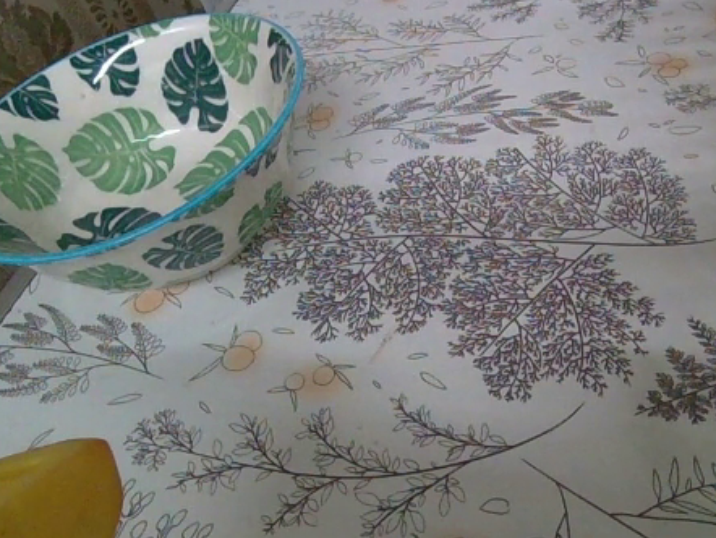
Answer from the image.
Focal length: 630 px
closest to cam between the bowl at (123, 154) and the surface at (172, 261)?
The surface at (172, 261).

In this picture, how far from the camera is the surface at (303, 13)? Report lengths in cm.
Approx. 34.1 cm.

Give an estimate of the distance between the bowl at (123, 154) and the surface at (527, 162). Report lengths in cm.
Approx. 15.8 cm.

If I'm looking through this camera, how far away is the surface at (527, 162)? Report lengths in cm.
Approx. 22.4 cm.

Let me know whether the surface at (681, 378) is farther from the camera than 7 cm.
Yes.

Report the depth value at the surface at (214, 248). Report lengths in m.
Approx. 0.197 m.

